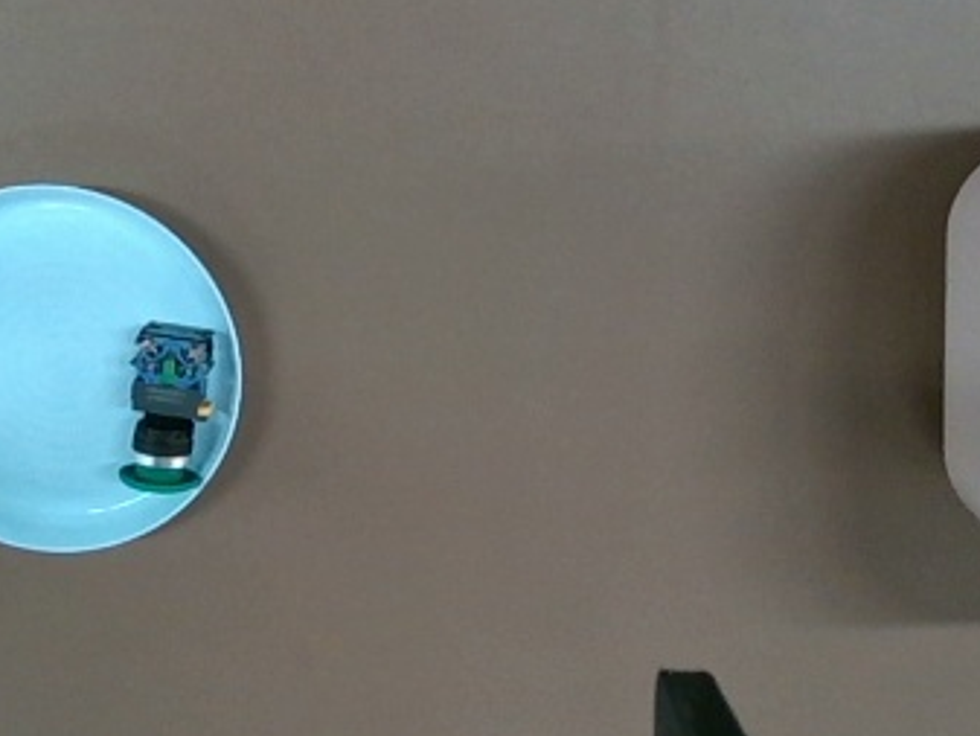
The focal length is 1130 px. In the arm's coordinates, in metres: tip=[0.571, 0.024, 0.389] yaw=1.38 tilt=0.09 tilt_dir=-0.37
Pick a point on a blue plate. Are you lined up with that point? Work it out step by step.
Blue plate: pixel (15, 344)
Spot straight below the gripper: (391, 252)
Gap right in the picture ≈ -0.188 m
Gap up in the picture ≈ -0.042 m
Picture right, in the arm's axes = (cos(yaw), sin(yaw)) = (cos(1.38), sin(1.38)) = (0.190, 0.982)
Picture up, in the arm's axes = (-sin(yaw), cos(yaw)) = (-0.982, 0.190)
Move = gap right × picture right + gap up × picture up = -0.188 × (0.190, 0.982) + (-0.042) × (-0.982, 0.190) = (0.006, -0.193) m
Goal = tip + move = (0.571, 0.024) + (0.006, -0.193) = (0.577, -0.169) m
Length of the move = √(0.006² + (-0.193)²) = 0.193 m
Lined up (within 0.02 m)? 0.193 ≥ 0.02, so no
